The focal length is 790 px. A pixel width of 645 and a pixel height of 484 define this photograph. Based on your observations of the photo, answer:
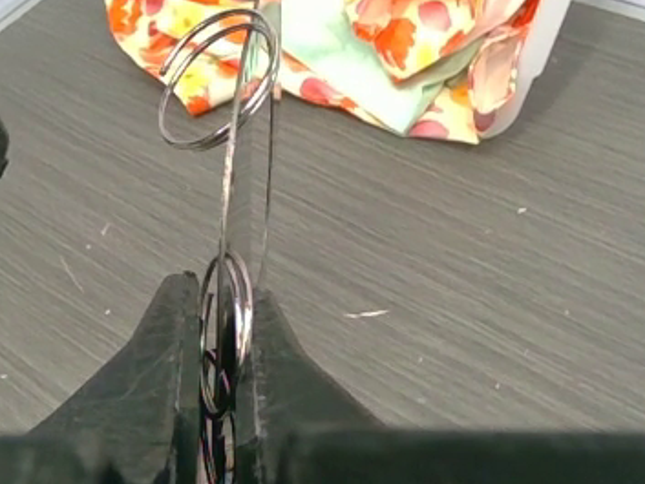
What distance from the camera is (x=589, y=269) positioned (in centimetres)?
48.6

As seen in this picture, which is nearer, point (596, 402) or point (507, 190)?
point (596, 402)

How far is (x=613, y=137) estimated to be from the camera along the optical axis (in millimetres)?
546

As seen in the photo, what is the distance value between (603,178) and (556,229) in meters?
0.053

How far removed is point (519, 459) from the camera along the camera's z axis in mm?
35

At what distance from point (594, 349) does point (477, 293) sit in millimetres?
70

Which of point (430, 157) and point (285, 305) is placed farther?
point (430, 157)

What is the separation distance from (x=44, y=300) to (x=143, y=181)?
0.110 meters

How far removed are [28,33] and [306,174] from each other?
1.002 feet

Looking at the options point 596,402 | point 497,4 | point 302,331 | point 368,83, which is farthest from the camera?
point 368,83

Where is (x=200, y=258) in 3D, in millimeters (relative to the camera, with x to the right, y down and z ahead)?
(-80, 10, 507)

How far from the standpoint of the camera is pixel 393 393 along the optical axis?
445 mm

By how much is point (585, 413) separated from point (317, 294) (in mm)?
161

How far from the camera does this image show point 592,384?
0.442 meters

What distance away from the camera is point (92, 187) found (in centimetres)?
55.0

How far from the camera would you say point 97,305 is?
490 millimetres

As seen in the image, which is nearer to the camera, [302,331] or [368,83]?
[302,331]

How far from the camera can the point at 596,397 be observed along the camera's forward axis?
438mm

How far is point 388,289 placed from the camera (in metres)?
0.485

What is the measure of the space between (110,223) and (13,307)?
0.278 ft

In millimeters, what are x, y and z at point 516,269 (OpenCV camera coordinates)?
(114, 16, 489)

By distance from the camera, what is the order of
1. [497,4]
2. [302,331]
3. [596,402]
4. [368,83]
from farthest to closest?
1. [368,83]
2. [497,4]
3. [302,331]
4. [596,402]

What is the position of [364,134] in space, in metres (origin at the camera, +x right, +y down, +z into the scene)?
(0.028, -0.076, 0.563)
